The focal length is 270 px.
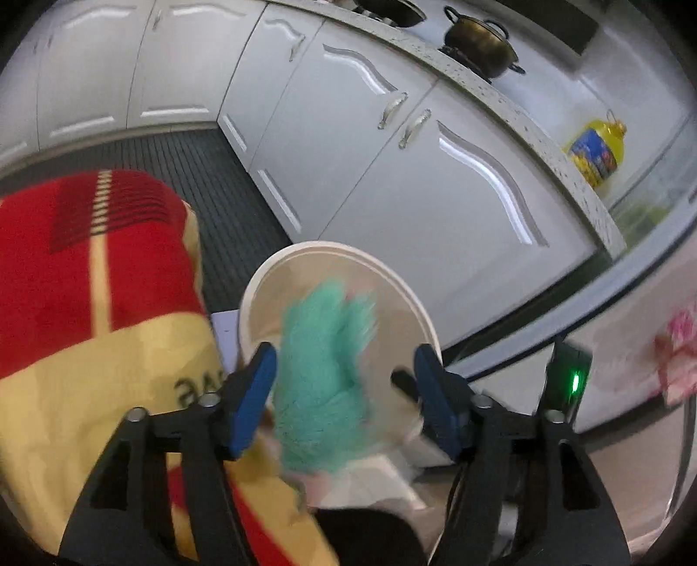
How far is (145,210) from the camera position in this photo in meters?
0.165

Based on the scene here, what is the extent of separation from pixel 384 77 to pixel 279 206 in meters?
0.533

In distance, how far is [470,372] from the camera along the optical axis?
1.476 ft

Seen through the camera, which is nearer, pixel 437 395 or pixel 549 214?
pixel 437 395

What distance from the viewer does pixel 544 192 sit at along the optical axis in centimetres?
34.8

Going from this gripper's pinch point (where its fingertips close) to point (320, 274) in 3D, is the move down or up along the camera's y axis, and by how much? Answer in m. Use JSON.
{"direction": "up", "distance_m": 0.048}

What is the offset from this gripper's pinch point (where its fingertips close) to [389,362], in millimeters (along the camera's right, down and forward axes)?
(66, 79, 249)

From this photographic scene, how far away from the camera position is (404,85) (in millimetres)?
447

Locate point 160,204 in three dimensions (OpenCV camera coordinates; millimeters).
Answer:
(-157, -68, 181)

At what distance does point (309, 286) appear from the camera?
1.148 ft

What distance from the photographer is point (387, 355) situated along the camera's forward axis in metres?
0.382

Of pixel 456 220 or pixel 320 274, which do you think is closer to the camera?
pixel 320 274

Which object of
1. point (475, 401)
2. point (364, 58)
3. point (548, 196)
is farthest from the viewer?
point (364, 58)

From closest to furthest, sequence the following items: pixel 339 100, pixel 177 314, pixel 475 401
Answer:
pixel 475 401 → pixel 177 314 → pixel 339 100

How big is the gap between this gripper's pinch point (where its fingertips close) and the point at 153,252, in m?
0.148

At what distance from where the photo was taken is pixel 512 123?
32.4 centimetres

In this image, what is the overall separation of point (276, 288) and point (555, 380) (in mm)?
293

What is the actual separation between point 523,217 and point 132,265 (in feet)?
1.763

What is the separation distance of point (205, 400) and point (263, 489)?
8.7cm

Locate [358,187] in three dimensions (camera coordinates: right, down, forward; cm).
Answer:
(3.3, -23.6, 62.4)

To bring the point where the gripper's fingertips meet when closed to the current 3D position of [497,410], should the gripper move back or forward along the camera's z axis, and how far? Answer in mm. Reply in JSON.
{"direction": "back", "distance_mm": 59}

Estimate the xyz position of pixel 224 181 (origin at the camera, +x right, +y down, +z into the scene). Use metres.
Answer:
(-0.468, -0.403, 0.914)

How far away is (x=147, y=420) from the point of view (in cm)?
6.1

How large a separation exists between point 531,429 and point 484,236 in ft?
1.529

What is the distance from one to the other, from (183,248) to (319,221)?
0.595 metres

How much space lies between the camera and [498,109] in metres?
0.330

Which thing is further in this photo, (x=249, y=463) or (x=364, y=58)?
(x=364, y=58)
